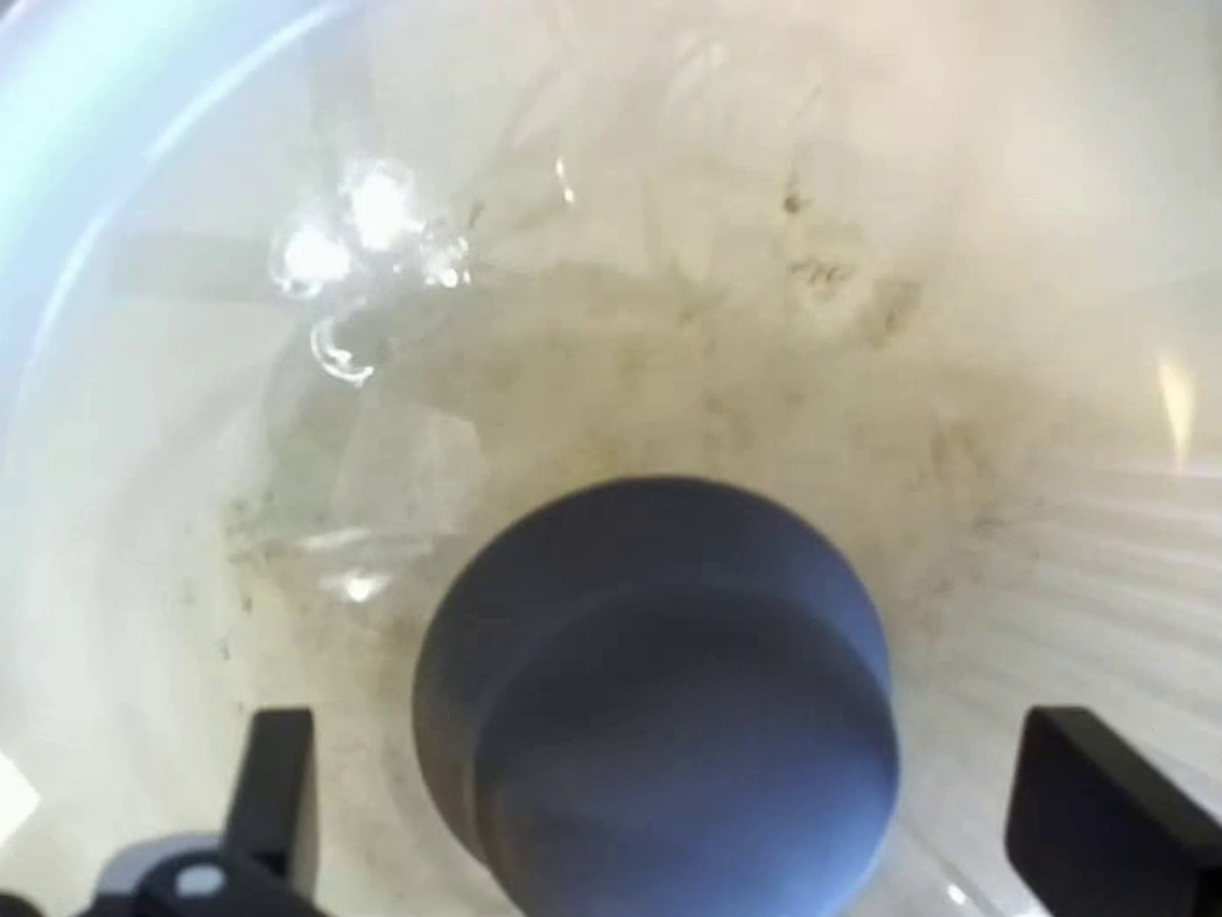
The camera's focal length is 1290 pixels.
[request] Which of the knob or the lid would a ball rolled straight from the camera at constant speed hit first, if aimed at each in turn?
[reply] the knob
[request] If you moved straight from the lens to each object at the same pace, which trip, to the knob or the lid, would be quicker?
[reply] the knob
